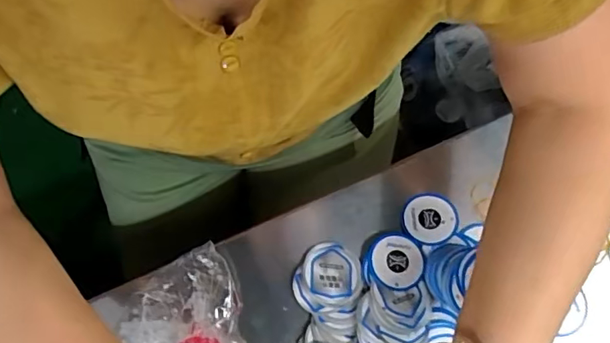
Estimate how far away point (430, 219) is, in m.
0.47
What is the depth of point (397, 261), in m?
0.45
